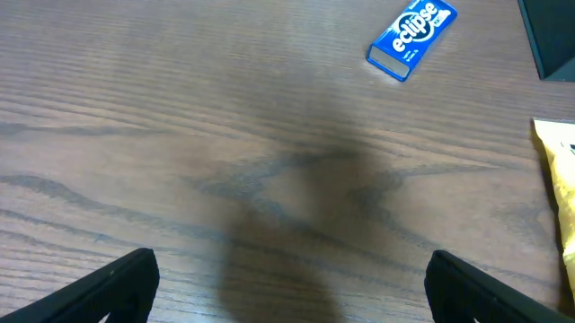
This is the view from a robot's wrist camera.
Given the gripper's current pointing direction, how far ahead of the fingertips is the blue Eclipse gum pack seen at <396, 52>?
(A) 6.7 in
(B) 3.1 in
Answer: (A) 6.7 in
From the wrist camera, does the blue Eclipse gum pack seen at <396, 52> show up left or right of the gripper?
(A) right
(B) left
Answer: (A) right
